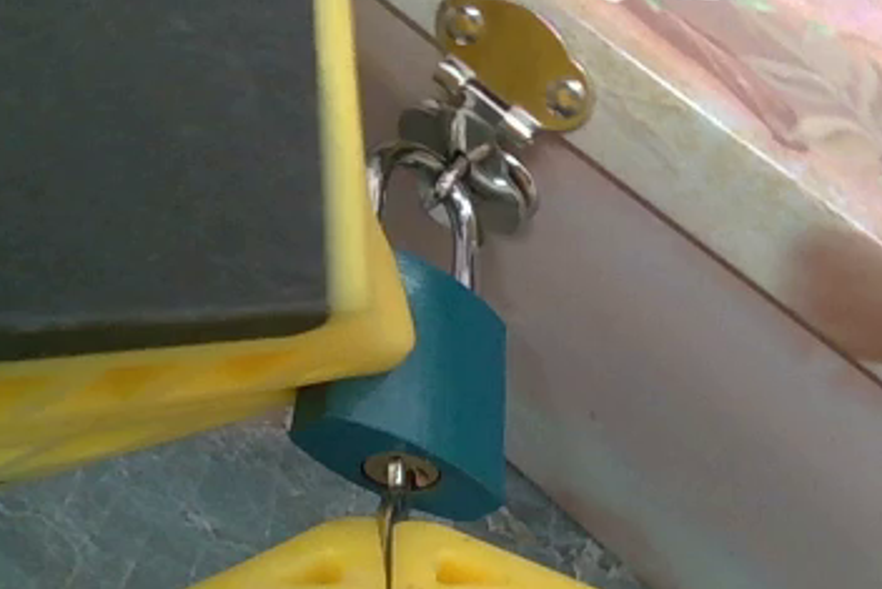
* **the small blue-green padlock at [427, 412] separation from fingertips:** 15 millimeters
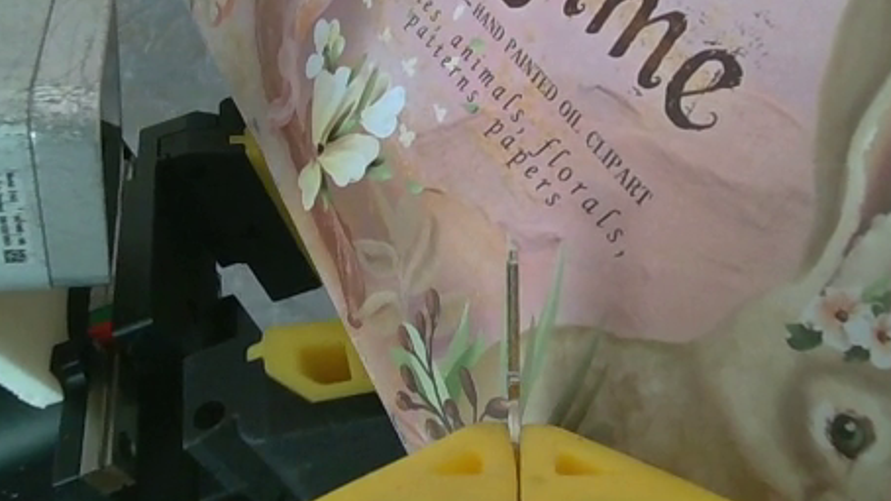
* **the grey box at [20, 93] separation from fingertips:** 93 millimeters
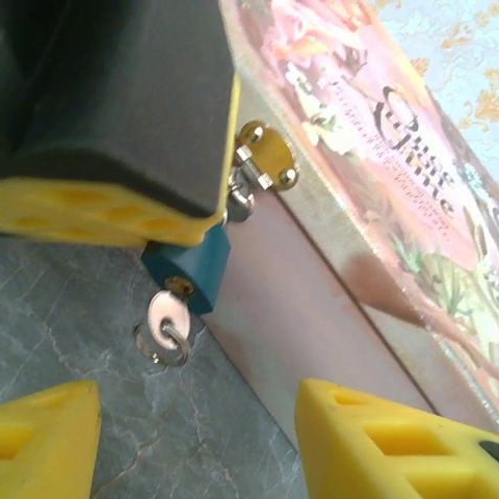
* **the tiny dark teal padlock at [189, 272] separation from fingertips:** 29 millimeters
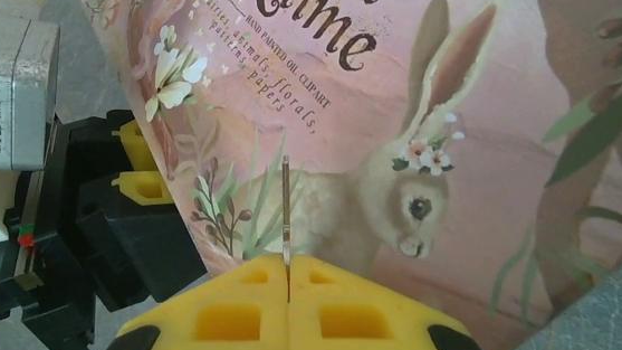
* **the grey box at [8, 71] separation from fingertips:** 104 millimeters
